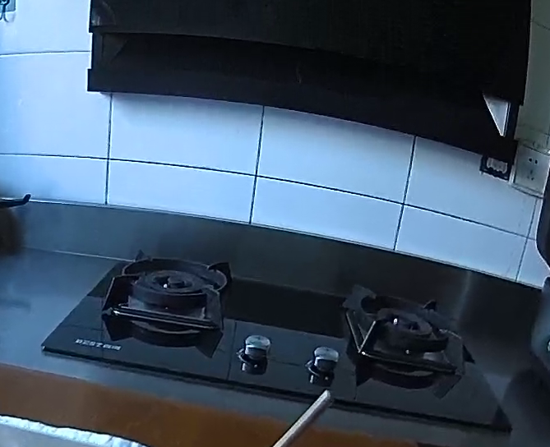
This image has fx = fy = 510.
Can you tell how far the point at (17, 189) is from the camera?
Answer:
About 1106 mm
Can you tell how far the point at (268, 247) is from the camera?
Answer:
About 1106 mm
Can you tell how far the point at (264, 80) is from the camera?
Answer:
About 1001 mm
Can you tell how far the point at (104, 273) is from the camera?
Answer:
About 1013 mm
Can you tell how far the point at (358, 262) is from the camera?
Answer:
About 1110 mm
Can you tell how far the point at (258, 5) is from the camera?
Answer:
About 933 mm
